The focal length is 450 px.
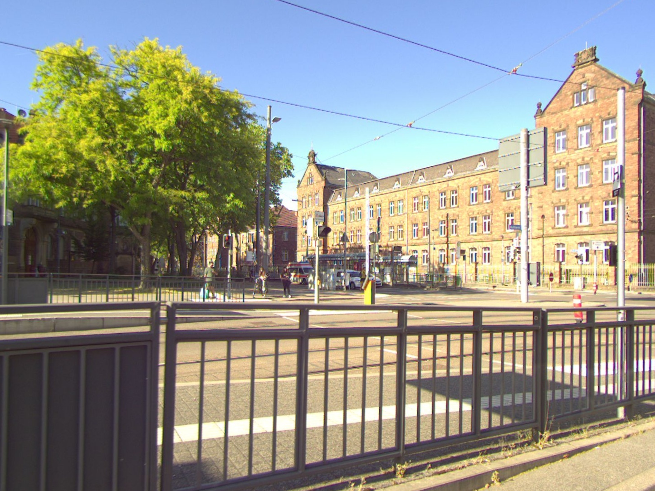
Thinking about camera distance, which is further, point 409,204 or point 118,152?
point 409,204

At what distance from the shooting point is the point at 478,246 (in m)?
58.2

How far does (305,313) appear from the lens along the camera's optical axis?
1295 centimetres

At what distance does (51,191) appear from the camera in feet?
63.9

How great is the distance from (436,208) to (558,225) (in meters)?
17.7

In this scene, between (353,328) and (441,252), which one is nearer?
(353,328)

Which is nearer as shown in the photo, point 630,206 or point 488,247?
point 630,206

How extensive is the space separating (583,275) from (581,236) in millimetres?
4256

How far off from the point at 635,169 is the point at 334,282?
3174 centimetres

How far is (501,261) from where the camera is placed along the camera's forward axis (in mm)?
51929

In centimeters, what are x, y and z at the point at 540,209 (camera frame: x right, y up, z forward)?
(2314, 376, 5058)

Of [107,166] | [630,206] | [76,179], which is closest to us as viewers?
[76,179]

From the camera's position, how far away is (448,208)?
62363 millimetres

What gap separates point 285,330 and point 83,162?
53.7 ft

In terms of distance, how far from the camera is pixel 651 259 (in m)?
45.4

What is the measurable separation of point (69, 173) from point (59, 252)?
3618 cm

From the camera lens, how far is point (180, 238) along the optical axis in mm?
33026

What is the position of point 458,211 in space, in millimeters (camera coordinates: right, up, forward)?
(17273, 4277, 60991)

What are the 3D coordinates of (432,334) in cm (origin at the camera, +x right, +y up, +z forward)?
(225, -186, 977)

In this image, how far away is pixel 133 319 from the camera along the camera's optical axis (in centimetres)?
1037

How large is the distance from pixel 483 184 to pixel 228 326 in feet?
191

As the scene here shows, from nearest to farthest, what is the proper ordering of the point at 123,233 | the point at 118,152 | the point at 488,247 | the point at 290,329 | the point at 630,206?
1. the point at 290,329
2. the point at 118,152
3. the point at 630,206
4. the point at 488,247
5. the point at 123,233

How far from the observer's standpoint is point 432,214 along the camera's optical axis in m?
64.5
